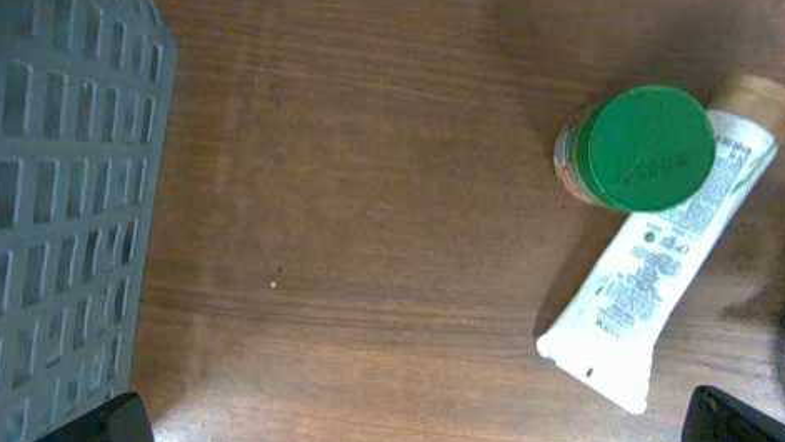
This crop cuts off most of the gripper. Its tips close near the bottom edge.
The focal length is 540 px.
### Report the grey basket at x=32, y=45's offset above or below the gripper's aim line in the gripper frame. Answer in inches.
up: 1.8 inches

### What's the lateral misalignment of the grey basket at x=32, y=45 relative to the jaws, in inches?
left: 5.8 inches

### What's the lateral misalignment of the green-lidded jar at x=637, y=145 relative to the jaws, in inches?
right: 4.3 inches

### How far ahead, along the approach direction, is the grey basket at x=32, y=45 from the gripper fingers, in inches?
5.6 inches

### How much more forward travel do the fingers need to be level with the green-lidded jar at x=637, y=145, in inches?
7.8 inches

